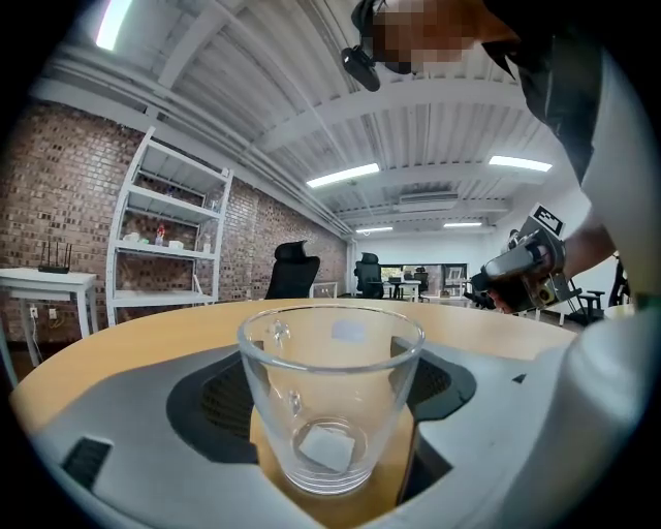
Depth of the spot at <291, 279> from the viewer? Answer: 3.6 feet
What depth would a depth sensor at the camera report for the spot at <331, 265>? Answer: 17.1 feet
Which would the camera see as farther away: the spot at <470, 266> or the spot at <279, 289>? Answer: the spot at <470, 266>
